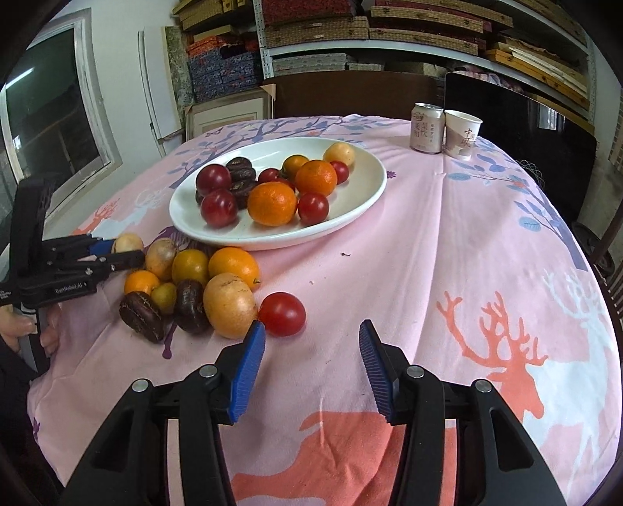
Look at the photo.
- is the surface at (308, 410) nearer to camera compared to the paper cup at (462, 134)
- Yes.
- The drink can at (426, 127) vs the plate at (350, 200): is the first one farther from the camera?
- Yes.
- The loose red tomato at (282, 313): more than 3.1 in from the lens or not?
- Yes.
